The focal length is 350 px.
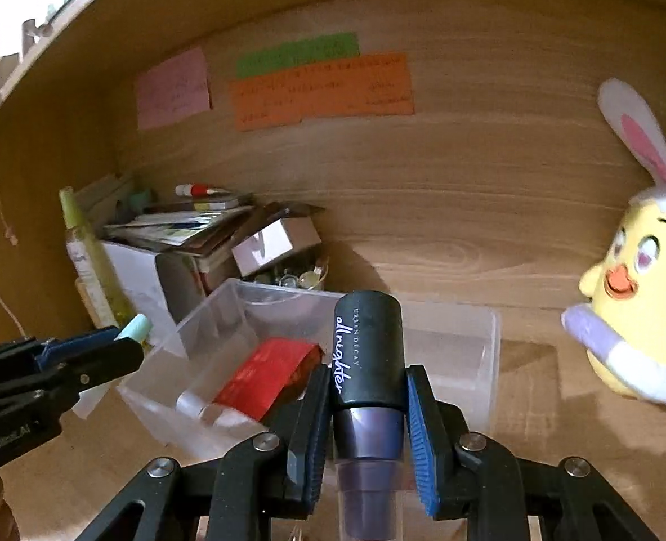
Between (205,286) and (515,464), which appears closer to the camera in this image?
(515,464)

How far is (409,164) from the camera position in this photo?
332 millimetres

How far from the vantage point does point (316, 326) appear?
32.4cm

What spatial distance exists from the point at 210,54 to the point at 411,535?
503 mm

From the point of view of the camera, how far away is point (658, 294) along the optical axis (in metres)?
0.163

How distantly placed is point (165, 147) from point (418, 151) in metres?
0.341

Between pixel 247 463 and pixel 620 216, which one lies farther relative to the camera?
pixel 620 216

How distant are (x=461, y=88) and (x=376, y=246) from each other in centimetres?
19.6

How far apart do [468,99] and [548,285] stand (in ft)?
0.706

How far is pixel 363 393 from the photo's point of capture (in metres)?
0.101

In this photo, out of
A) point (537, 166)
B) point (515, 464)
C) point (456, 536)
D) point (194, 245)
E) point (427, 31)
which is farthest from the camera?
point (194, 245)

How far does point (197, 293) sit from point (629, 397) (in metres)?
0.453

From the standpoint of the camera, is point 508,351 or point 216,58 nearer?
point 508,351

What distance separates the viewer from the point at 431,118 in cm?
30.1

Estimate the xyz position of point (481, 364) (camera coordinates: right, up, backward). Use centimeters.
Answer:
(12.4, -7.9, -26.6)

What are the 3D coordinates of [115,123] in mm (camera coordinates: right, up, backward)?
(-349, 237, -440)

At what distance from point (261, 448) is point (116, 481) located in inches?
10.70

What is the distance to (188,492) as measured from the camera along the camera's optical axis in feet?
0.208

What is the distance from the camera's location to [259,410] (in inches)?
9.75

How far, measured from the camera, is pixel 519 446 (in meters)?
0.210

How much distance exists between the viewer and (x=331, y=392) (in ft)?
0.354

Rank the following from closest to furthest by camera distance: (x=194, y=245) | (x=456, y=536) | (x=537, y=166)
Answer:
(x=456, y=536) → (x=537, y=166) → (x=194, y=245)

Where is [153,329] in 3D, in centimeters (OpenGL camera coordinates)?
(-22.2, -6.8, -38.4)
